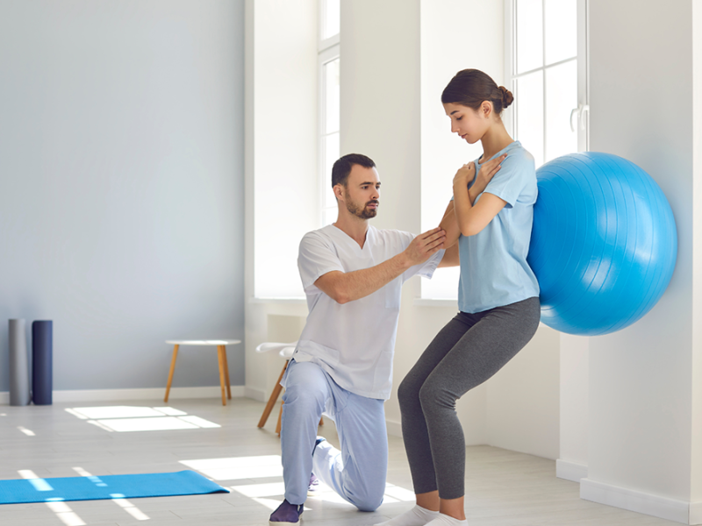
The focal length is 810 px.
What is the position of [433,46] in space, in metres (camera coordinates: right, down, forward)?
(0.45, -1.19, 4.42)

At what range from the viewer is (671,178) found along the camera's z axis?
2.57m

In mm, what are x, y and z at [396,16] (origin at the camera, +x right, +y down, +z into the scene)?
(258, -1414, 4617)

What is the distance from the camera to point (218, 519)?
2573mm

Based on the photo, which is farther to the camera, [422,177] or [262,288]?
[262,288]

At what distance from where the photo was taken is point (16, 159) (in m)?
5.93

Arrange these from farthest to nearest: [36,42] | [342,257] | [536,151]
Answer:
[36,42], [536,151], [342,257]

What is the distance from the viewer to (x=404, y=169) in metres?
4.51

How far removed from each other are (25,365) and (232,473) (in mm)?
3021

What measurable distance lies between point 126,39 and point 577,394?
4629 millimetres

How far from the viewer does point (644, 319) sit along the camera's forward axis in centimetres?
265

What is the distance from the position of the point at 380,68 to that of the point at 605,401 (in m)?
2.64

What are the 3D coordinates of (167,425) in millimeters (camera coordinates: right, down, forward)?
(-1096, 970, 4792)

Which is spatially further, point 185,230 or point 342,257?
point 185,230

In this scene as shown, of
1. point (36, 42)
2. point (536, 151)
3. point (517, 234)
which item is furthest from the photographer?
point (36, 42)

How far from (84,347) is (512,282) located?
4606mm

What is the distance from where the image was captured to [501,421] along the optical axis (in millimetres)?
4056

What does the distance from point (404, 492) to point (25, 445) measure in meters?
2.06

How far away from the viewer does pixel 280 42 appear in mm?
6599

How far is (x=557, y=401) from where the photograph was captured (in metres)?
3.67

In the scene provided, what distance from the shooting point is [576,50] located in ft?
12.8

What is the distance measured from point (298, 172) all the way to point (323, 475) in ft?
13.2

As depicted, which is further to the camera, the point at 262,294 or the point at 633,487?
the point at 262,294
